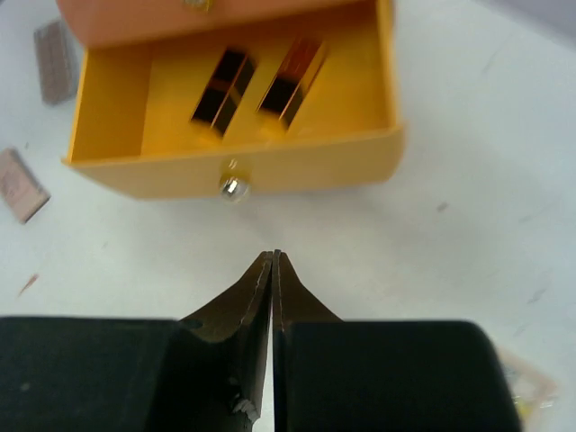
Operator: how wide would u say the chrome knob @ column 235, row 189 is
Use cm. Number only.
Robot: 2.0
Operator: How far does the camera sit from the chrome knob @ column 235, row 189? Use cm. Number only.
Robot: 23.8
